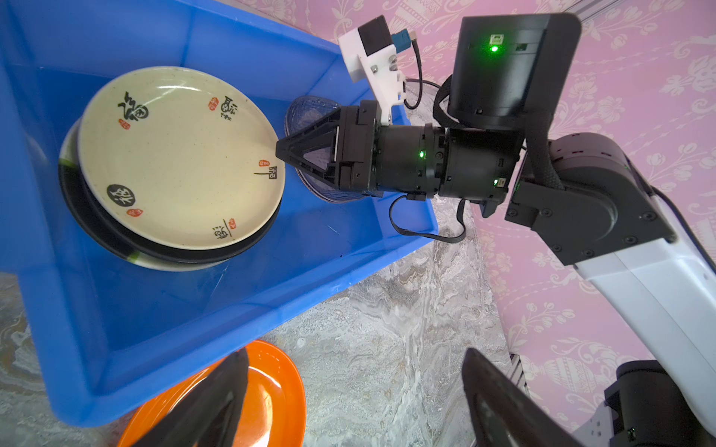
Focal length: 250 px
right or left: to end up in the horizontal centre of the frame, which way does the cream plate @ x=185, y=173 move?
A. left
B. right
B
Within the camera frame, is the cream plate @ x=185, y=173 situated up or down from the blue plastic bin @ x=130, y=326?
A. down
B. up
B
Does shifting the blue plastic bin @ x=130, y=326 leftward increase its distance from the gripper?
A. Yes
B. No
A
